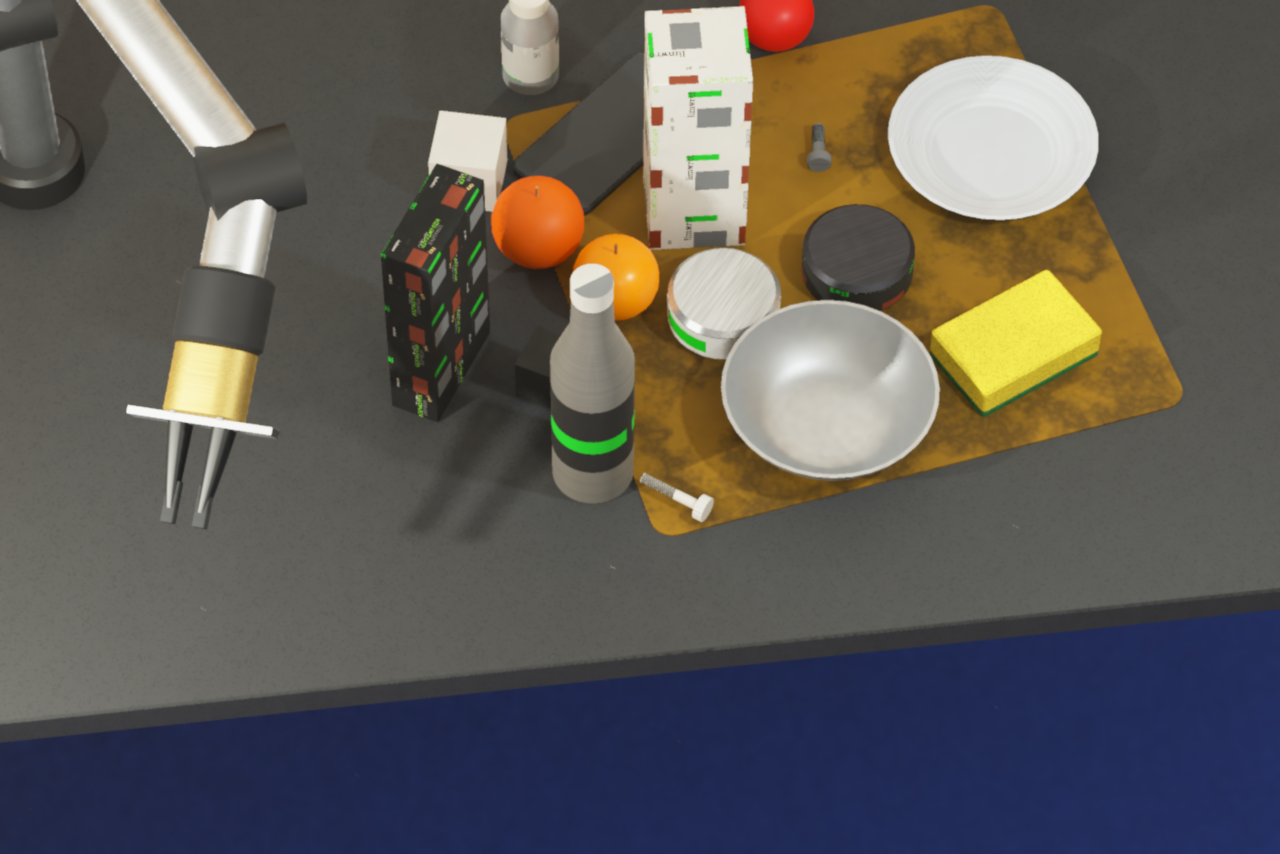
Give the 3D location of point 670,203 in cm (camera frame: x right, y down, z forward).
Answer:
(2.3, -16.9, 304.7)

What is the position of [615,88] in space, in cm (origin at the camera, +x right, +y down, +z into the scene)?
(-1.9, -26.6, 317.5)

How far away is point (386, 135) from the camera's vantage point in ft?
10.36

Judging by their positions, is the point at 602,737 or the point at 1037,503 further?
the point at 602,737

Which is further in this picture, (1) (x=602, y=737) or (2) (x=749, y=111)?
(1) (x=602, y=737)

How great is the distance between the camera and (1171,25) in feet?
10.59

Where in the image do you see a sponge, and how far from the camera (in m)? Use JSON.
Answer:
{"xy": [1015, 343], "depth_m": 3.006}

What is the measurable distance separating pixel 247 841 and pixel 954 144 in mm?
925

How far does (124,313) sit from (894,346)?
22.96 inches

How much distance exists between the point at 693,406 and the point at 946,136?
325 mm

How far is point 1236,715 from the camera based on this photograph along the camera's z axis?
3.63m

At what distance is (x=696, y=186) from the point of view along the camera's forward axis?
9.949ft

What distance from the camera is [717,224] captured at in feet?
10.08

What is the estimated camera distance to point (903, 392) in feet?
9.84

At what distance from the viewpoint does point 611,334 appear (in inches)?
111.18

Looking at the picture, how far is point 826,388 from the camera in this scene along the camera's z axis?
301.5cm

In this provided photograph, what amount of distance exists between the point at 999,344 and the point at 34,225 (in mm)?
747

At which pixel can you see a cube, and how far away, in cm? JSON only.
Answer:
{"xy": [472, 149], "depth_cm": 308.5}

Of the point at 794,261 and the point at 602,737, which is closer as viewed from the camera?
the point at 794,261
